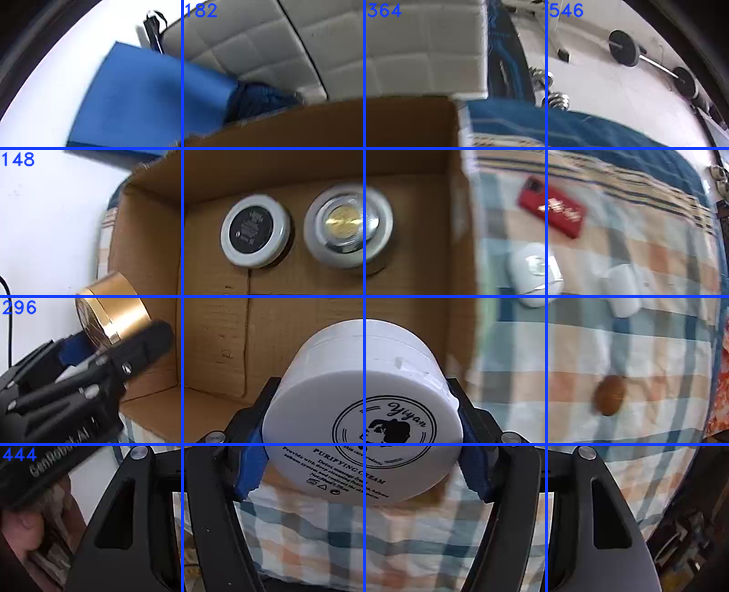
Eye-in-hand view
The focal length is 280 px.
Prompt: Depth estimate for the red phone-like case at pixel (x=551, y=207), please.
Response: 8.2in

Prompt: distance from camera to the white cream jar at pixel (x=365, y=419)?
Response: 3.2in

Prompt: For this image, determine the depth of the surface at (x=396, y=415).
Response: 3.2in

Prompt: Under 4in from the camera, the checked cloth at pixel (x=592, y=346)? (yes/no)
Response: no

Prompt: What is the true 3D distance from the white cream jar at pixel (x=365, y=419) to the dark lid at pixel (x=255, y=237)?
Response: 8.5in

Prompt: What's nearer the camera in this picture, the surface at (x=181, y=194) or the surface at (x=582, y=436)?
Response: the surface at (x=582, y=436)

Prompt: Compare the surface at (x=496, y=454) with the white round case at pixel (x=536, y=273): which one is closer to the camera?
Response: the surface at (x=496, y=454)

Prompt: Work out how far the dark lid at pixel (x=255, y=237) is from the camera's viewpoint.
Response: 9.7in

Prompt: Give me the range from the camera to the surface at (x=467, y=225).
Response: 5.7in

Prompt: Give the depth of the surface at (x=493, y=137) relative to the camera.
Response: 8.5in

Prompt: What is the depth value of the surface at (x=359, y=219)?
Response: 7.7in

